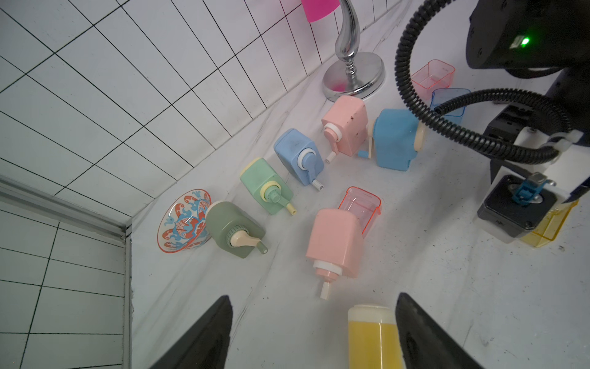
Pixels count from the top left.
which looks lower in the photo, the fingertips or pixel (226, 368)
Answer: pixel (226, 368)
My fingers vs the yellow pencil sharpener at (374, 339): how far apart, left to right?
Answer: 2.2 inches right
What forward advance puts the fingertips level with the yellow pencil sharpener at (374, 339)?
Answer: ~1.5 inches
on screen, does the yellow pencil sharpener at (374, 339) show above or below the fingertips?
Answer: below
